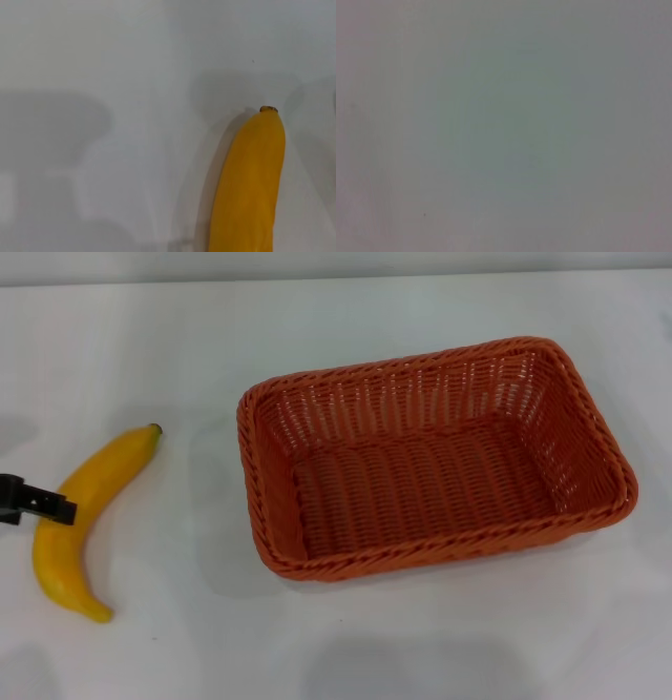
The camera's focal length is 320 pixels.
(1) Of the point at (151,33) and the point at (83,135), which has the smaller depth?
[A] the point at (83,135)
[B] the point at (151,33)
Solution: [A] the point at (83,135)
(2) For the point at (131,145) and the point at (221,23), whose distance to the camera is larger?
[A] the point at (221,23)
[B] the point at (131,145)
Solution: [A] the point at (221,23)
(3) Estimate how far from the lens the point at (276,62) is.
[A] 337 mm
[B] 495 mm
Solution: [A] 337 mm
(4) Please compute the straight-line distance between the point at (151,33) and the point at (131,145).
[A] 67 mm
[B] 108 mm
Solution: [B] 108 mm
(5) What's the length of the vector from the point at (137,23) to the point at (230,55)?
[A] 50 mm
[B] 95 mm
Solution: [B] 95 mm
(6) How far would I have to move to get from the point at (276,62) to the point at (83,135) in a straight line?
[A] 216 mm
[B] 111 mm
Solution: [A] 216 mm
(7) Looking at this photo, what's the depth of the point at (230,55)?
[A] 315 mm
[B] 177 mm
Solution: [A] 315 mm
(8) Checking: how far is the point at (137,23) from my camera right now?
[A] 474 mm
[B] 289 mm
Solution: [B] 289 mm
